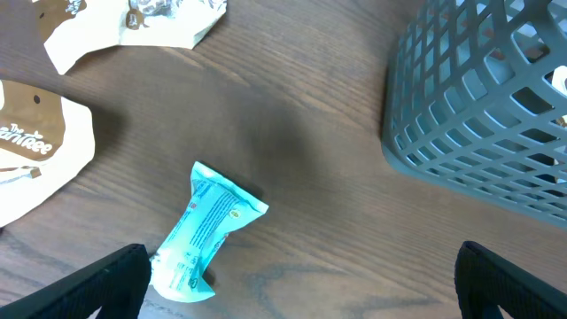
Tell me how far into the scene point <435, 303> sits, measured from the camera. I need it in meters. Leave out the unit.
0.318
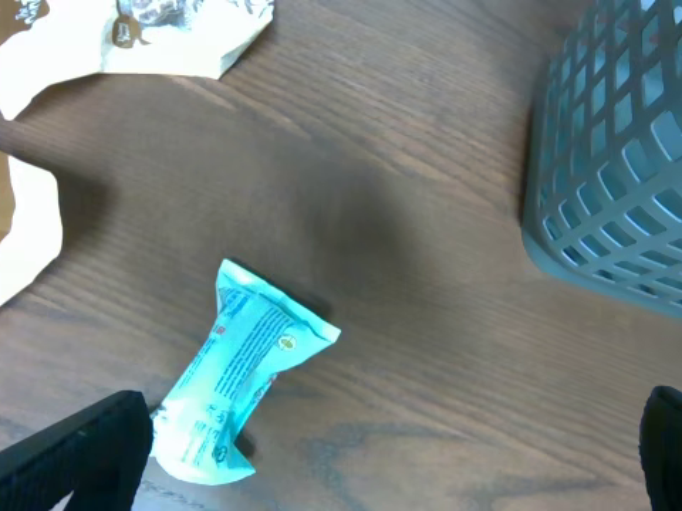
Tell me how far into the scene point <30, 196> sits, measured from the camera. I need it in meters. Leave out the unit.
0.257
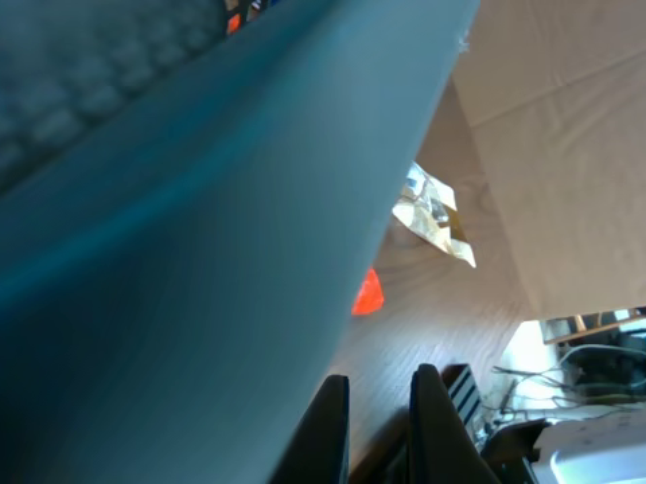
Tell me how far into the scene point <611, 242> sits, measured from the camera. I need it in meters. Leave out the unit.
0.723
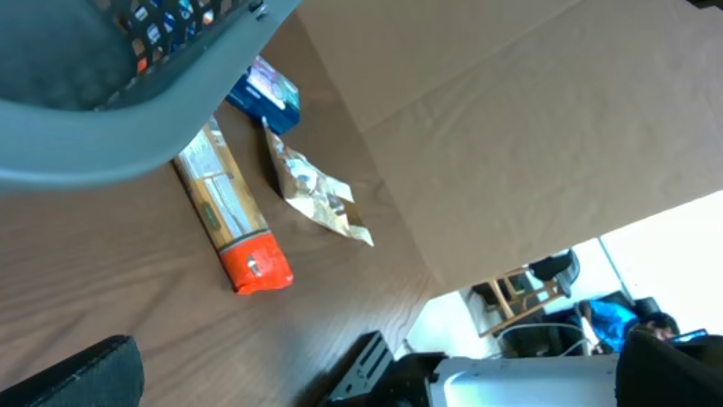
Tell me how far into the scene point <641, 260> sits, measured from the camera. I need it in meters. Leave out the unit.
3.013
